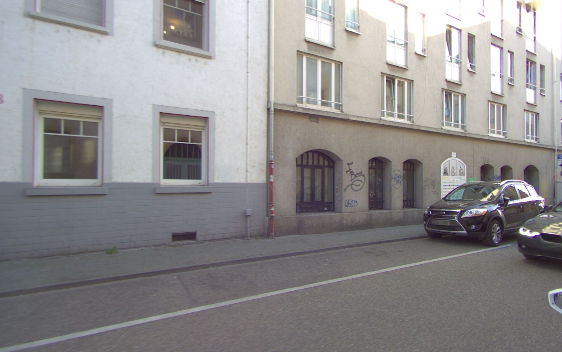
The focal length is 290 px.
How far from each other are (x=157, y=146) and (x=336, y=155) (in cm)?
522

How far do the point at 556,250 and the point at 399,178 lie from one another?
206 inches

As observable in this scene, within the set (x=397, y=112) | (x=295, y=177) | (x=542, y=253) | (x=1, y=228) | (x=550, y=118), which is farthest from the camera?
(x=550, y=118)

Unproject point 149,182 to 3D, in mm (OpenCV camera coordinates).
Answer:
(-2975, 98, 6396)

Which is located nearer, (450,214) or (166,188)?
(166,188)

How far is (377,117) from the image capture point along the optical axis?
9992 millimetres

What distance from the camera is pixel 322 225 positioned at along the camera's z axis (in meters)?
8.74

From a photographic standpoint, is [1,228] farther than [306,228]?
No

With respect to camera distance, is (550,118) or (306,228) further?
(550,118)

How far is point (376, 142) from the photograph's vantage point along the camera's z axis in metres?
9.93

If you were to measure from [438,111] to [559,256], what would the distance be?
7016 millimetres

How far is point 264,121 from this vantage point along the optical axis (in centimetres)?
787

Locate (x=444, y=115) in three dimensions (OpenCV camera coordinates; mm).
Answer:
(6967, -2597, 12436)

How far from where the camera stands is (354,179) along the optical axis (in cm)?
947

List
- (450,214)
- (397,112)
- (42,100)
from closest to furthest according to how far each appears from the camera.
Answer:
(42,100)
(450,214)
(397,112)

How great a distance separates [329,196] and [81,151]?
853cm

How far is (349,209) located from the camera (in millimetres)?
9359

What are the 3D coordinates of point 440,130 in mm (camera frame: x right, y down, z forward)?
(6259, -1809, 11476)

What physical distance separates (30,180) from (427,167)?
11970 mm

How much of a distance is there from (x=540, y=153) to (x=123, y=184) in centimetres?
2030

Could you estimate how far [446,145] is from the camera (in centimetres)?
1188

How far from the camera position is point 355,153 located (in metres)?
9.49

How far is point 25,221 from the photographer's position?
209 inches
